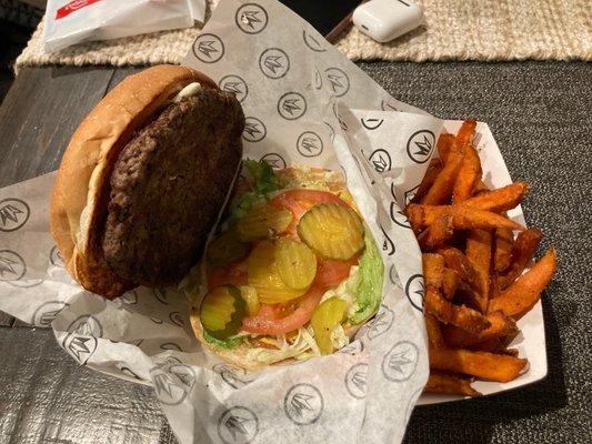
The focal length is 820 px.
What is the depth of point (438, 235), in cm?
42.8
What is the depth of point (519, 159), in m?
0.565
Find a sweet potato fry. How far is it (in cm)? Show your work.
Pixel: (458, 218)
Opposite edges: (405, 212), (524, 228)
Size in pixels = sqrt((524 - 405)^2 + (228 - 212)^2) = 120 px
True size ≈ 6.3 cm
Distance = focal length * true size / size in pixels = 820 * 6.3 / 120 = 43.0 cm
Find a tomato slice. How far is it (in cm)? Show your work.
Pixel: (288, 322)
Opposite edges: (246, 331), (323, 293)
Size in pixels = sqrt((323 - 246)^2 + (331 - 293)^2) = 86 px
True size ≈ 4.8 cm
Distance = focal length * true size / size in pixels = 820 * 4.8 / 86 = 45.8 cm
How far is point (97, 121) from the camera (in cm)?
40.0
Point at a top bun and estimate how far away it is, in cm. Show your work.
Pixel: (99, 167)
Opposite edges: (68, 269), (148, 69)
Size in pixels = sqrt((148 - 68)^2 + (269 - 69)^2) = 215 px
True size ≈ 10.6 cm
Distance = focal length * true size / size in pixels = 820 * 10.6 / 215 = 40.4 cm
